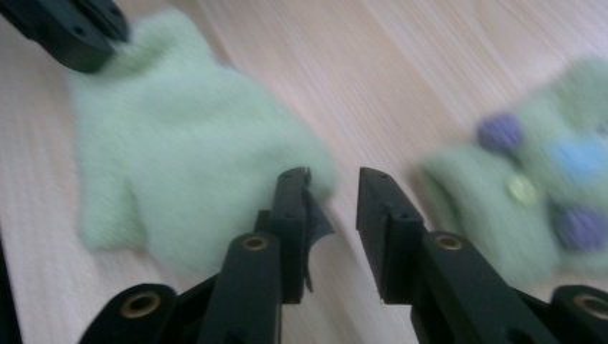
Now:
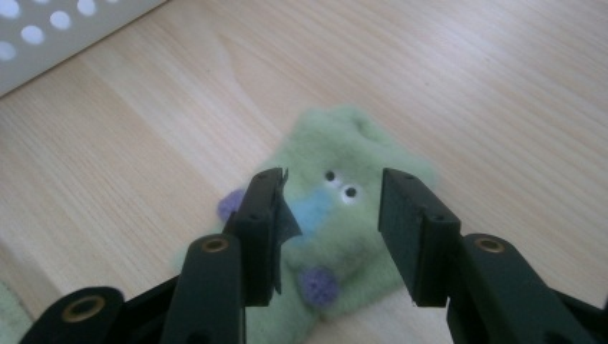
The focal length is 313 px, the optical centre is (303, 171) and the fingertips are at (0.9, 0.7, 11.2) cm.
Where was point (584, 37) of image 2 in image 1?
out of view
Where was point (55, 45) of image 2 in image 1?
out of view
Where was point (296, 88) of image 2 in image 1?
[536, 43]
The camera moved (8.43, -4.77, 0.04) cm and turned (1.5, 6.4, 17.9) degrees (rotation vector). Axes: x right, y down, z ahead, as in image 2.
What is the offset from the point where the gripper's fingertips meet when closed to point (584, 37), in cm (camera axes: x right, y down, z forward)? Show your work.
In image 1: out of view, so can't triangulate
Depth ≈ 20.7 cm
Right of the camera = (x − centre x) × depth ÷ focal length = (584 − 303) × 20.7 ÷ 313 = 18.6 cm
Down from the camera = (y − centre y) × depth ÷ focal length = (37 − 171) × 20.7 ÷ 313 = -8.9 cm
Offset = (right, down, depth) − fingertips = (18.6, -8.9, 20.7) − (0.9, 0.7, 11.2) = (17.7, -9.6, 9.5) cm
Is that point where the fingertips would close? no
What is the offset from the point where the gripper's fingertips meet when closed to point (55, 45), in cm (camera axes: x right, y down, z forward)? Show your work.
In image 1: out of view, so can't triangulate
Depth ≈ 16.3 cm
Right of the camera ≈ -13.1 cm
Down from the camera ≈ -6.7 cm
Offset = (right, down, depth) − fingertips = (-13.1, -6.7, 16.3) − (0.9, 0.7, 11.2) = (-14.0, -7.4, 5.1) cm
Is that point where the fingertips would close? no
